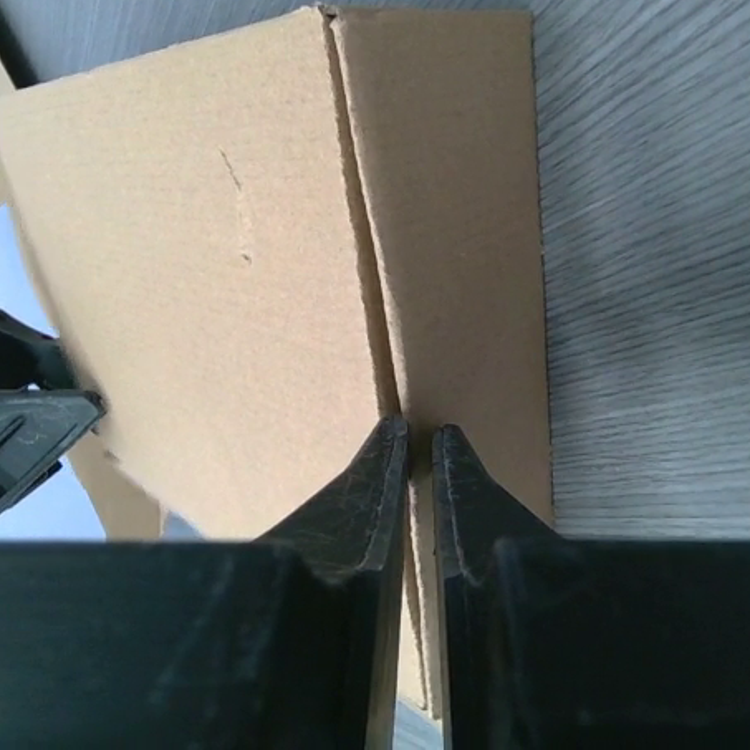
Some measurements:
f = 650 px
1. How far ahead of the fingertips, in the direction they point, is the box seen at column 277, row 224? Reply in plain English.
The box: 3.5 centimeters.
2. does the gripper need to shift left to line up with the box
yes
